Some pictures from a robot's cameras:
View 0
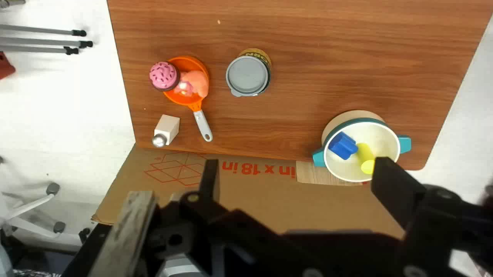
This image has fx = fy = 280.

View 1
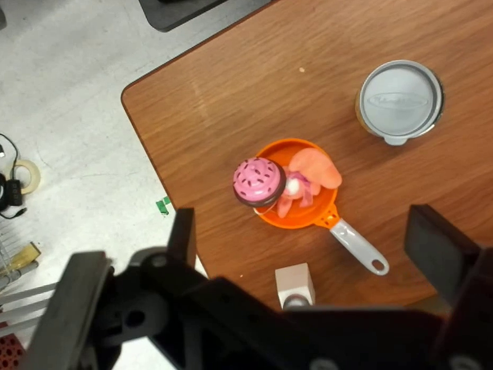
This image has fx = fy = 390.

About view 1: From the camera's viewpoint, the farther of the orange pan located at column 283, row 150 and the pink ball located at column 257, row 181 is the orange pan.
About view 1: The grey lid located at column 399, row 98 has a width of 6.9 cm.
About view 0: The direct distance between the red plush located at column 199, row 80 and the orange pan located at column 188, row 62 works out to 4.0 cm.
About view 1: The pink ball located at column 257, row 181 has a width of 4.7 cm.
